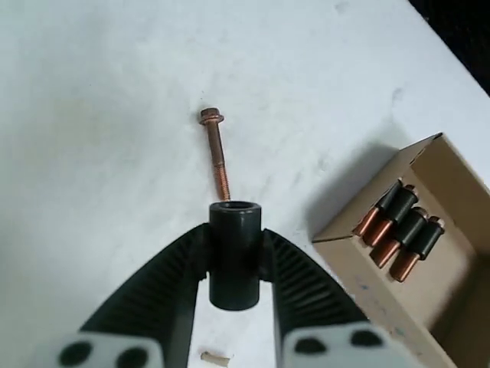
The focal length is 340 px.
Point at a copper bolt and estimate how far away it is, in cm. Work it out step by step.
Location: (215, 149)
Endpoints: (210, 108), (218, 197)
Size in pixels = √((218 - 210)² + (197 - 108)²) = 89 px
Real size ≈ 7.2 cm
Depth = focal length · real size / size in pixels = 340 · 7.2 / 89 = 27.5 cm
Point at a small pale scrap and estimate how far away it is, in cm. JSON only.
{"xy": [215, 356], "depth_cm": 24.2}
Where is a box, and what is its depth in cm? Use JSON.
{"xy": [360, 268], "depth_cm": 25.6}
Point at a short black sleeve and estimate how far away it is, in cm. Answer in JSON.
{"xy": [233, 264], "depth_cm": 12.2}
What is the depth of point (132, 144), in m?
0.262
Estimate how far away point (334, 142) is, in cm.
32.5
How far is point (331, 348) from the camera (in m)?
0.074
